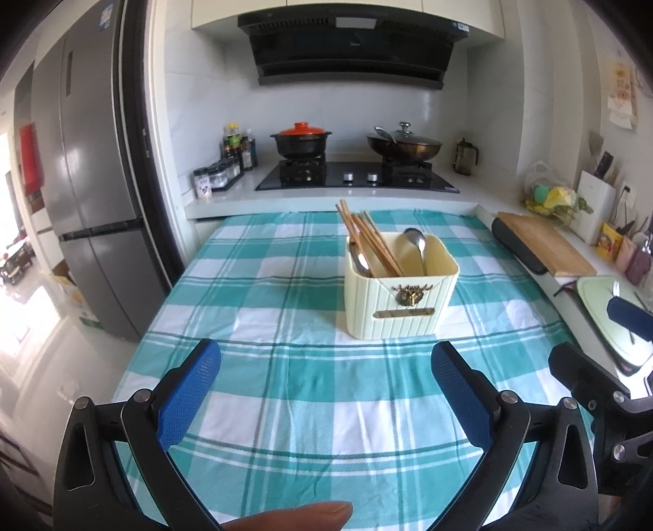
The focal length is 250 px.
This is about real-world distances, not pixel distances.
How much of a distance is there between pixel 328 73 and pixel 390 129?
0.425 metres

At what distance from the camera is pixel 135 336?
114.7 cm

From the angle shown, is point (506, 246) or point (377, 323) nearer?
point (377, 323)

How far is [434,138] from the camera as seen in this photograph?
110.7 centimetres

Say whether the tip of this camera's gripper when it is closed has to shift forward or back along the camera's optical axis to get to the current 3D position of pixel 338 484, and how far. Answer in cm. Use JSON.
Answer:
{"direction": "forward", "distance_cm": 7.8}

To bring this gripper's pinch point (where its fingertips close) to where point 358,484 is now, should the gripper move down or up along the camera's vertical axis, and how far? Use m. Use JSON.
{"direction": "down", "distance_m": 0.206}

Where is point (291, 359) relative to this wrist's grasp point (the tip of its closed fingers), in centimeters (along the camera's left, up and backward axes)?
(4.9, -9.8, -23.1)

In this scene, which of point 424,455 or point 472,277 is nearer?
point 424,455

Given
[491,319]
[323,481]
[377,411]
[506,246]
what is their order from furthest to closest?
[506,246] > [491,319] > [377,411] > [323,481]

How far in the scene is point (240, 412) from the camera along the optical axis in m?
0.285

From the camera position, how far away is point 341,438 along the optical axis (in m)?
0.259

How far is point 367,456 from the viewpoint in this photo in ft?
0.773

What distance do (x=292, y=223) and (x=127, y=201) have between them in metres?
0.636

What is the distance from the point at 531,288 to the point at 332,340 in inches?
19.41

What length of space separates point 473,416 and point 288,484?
256 millimetres

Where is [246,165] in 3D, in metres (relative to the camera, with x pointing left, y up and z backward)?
(0.381, 0.512, -1.112)

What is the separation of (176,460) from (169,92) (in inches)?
37.30

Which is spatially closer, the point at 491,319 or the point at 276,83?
the point at 491,319

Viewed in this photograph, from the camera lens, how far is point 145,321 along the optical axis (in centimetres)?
104.8

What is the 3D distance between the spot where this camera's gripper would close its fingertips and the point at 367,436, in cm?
21.7

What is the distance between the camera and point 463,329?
15.26 inches

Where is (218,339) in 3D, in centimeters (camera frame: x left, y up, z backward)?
(18.1, -11.6, -39.0)

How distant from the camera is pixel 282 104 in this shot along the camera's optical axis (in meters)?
1.048

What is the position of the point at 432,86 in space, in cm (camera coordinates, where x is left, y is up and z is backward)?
(-51.6, 87.9, -88.6)

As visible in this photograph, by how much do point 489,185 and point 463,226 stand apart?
0.462m

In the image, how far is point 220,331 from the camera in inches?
15.88

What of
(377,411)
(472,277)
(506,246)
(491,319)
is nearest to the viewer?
(377,411)
